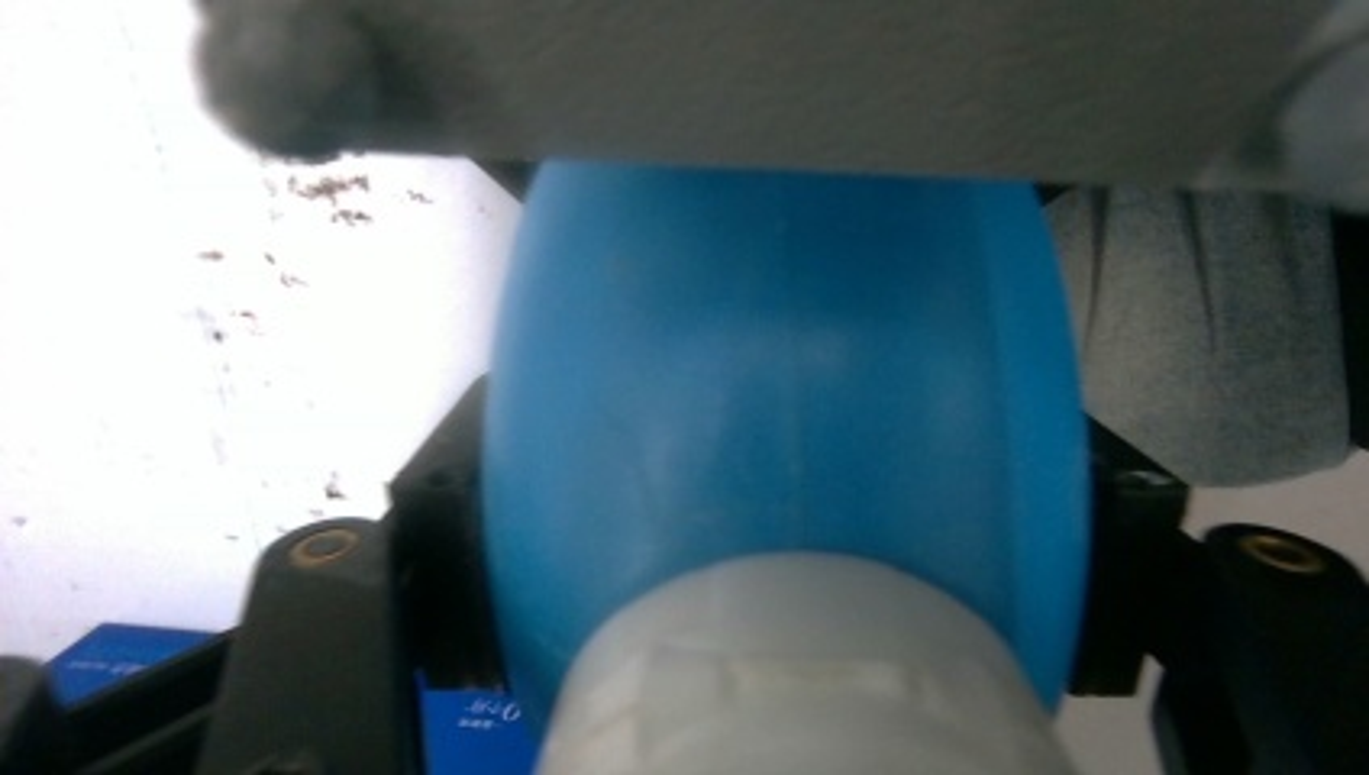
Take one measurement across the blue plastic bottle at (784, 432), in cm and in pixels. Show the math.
True size: about 6.2 cm
Edges: (486, 442), (1080, 424)
Size in the image = sqrt((1080 - 486)^2 + (442 - 424)^2) = 594 px
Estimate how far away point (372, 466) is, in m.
0.285
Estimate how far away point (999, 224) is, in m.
0.070
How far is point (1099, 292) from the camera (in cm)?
34.5
